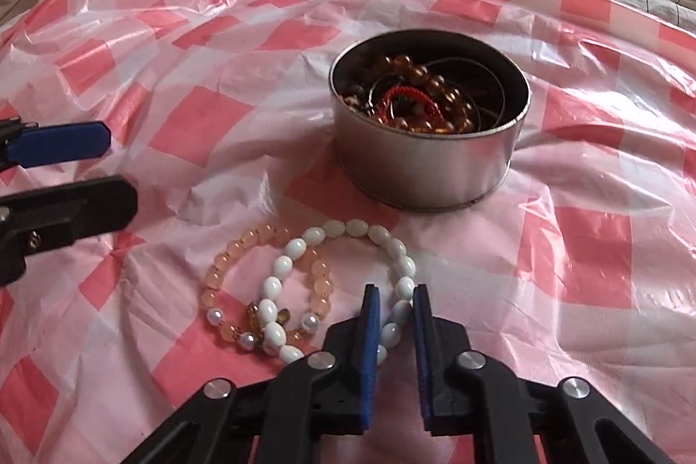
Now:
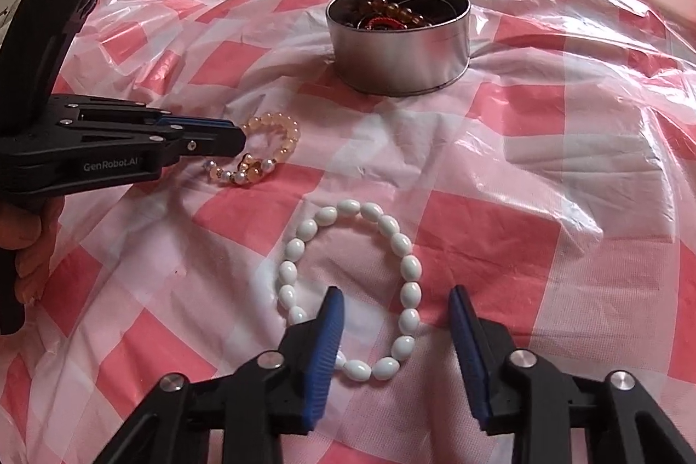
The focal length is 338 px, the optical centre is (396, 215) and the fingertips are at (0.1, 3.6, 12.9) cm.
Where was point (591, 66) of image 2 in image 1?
[652, 178]
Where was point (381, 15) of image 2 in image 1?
[403, 81]
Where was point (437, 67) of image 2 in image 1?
[476, 178]
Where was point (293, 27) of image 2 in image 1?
[285, 76]
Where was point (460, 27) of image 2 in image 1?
[514, 127]
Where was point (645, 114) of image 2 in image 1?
out of view
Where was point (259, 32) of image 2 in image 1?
[241, 79]
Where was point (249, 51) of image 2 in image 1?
[226, 107]
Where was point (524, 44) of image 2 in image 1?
[576, 136]
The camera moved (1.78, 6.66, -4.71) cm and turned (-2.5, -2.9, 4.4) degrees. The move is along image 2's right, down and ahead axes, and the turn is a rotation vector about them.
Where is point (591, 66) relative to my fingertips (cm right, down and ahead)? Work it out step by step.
In image 1: (652, 178)
Lens distortion: too large to triangulate
Depth ~ 19.7 cm
Right of the camera ~ 14.1 cm
Down from the camera ~ -10.8 cm
Offset = (right, down, depth) - fingertips = (14.1, -10.8, 19.7) - (0.1, 3.6, 12.9) = (14.0, -14.4, 6.8) cm
Between the fingers? no
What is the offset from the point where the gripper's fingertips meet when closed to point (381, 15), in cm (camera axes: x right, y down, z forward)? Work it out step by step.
In image 1: (403, 81)
Lens distortion: too large to triangulate
Depth ~ 21.8 cm
Right of the camera ~ -1.1 cm
Down from the camera ~ -14.7 cm
Offset = (right, down, depth) - fingertips = (-1.1, -14.7, 21.8) - (0.1, 3.6, 12.9) = (-1.2, -18.3, 8.9) cm
Between the fingers? no
